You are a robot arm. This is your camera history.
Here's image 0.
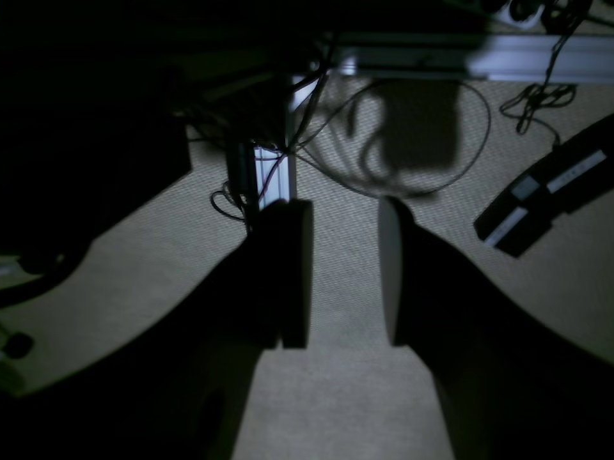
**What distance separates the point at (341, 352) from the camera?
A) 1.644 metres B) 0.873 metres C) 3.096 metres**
B)

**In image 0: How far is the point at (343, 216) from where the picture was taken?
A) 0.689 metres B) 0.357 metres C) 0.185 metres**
A)

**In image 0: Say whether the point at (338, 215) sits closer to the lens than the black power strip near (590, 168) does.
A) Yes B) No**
B)

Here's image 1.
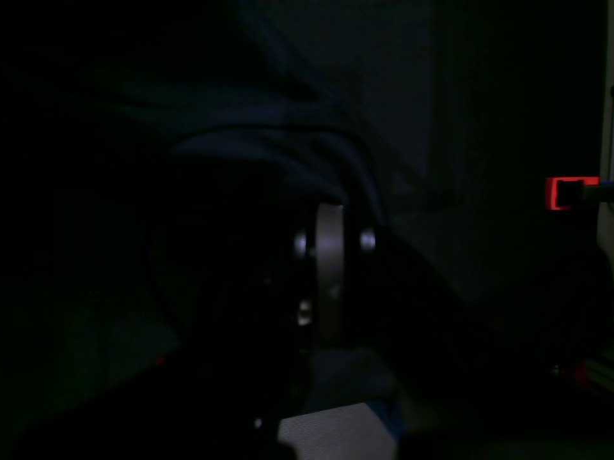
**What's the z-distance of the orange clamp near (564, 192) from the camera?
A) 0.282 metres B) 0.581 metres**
A)

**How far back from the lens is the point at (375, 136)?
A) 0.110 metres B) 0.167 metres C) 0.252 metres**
C)

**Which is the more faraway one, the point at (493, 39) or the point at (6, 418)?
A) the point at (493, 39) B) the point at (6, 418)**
A)

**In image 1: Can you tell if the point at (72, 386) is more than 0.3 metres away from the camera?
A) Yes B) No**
B)

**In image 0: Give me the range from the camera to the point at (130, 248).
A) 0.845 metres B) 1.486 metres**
A)

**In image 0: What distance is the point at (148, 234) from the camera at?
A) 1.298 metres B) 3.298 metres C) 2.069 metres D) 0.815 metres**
D)

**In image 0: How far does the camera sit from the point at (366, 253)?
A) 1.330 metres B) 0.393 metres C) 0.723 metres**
C)

